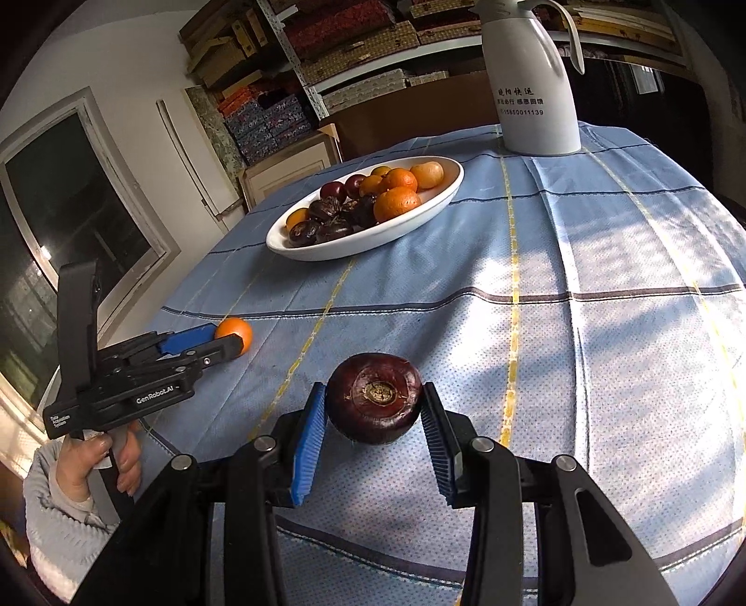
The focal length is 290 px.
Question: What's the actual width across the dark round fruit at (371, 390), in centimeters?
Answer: 3.8cm.

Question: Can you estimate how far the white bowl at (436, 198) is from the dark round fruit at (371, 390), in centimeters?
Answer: 19.4cm.

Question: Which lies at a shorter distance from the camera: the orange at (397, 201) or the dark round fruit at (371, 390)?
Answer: The dark round fruit.

